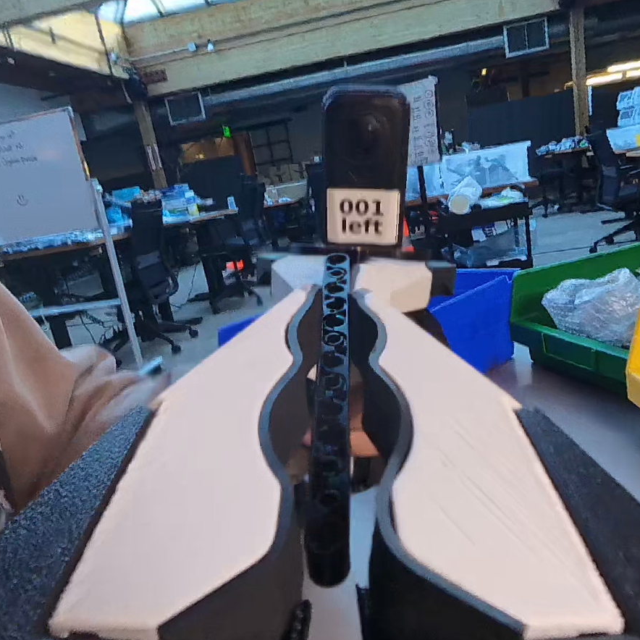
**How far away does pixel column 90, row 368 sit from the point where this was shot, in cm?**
about 47.2 cm

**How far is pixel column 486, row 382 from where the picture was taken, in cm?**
about 9.9 cm

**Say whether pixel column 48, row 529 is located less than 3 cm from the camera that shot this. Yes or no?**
no

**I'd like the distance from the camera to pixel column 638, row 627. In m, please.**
about 0.060 m

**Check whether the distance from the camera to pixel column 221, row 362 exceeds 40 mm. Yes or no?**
yes

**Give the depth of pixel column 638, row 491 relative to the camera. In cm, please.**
about 38.2 cm

